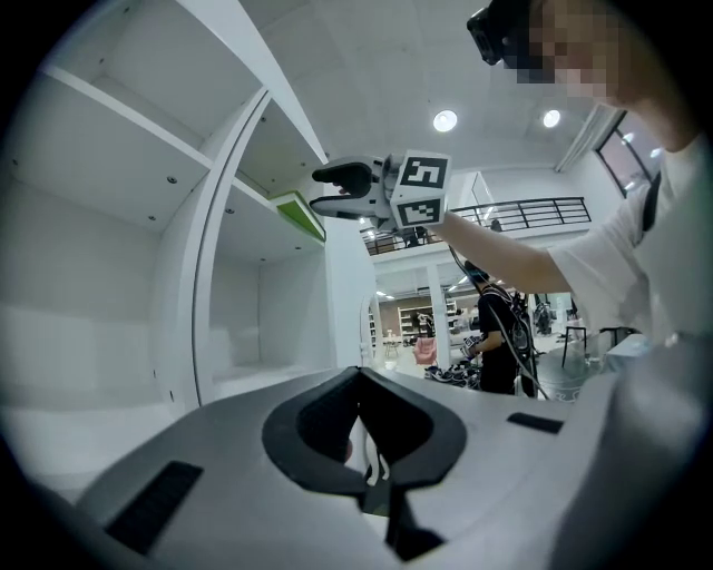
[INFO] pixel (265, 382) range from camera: 261 millimeters.
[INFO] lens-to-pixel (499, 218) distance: 3520 millimeters.
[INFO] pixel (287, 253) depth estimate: 414 millimeters.
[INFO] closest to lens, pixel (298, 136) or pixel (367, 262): Pixel (298, 136).
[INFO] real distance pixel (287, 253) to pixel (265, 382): 303 millimeters.
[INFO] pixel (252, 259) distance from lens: 426 millimeters.
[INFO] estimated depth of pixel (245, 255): 393 millimeters.
